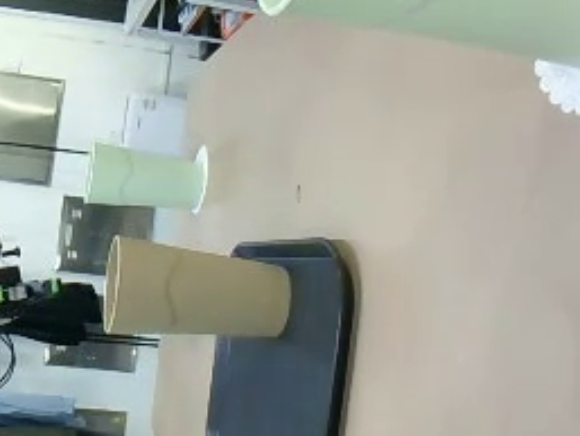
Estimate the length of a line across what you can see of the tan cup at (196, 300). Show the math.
Real size ≈ 7.0 cm
Edge pixels: (196, 332), (198, 251)
Apparent size = √((198 - 196)² + (332 - 251)²) = 81 px
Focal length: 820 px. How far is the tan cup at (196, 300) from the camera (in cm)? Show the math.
Distance = focal length · real size / apparent size = 820 · 7.0 / 81 = 70.9 cm
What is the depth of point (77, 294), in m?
4.288
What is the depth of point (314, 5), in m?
0.297
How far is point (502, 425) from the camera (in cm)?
39.9
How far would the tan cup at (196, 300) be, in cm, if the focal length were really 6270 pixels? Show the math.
Distance = focal length · real size / apparent size = 6270 · 7.0 / 81 = 541.9 cm
